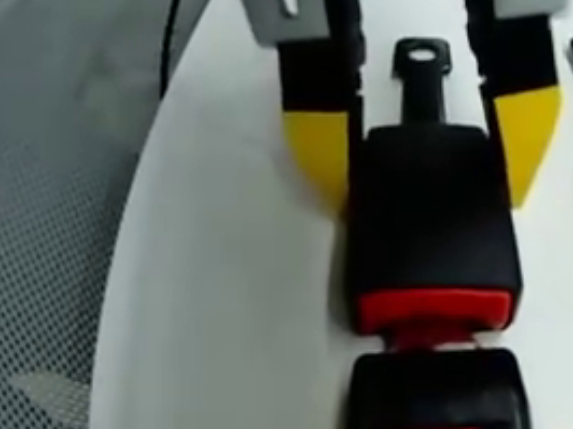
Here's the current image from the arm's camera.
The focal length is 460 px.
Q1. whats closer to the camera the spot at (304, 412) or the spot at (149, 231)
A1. The spot at (304, 412).

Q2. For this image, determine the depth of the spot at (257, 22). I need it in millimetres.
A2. About 126 millimeters.

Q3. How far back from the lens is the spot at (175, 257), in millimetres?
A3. About 182 millimeters.

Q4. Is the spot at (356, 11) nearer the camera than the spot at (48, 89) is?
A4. Yes.

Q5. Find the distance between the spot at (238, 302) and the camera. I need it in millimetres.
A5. About 164 millimeters.

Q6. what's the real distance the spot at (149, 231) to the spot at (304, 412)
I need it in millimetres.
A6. About 103 millimeters.

